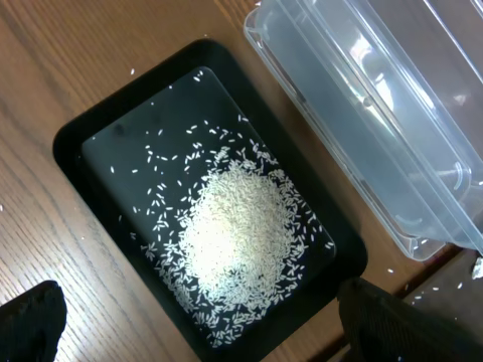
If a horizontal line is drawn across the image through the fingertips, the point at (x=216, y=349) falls below it.
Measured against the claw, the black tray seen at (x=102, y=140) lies left.
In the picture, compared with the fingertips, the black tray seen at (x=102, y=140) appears higher.
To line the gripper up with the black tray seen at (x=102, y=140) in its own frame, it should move 9.6 cm left and 3.3 cm down.
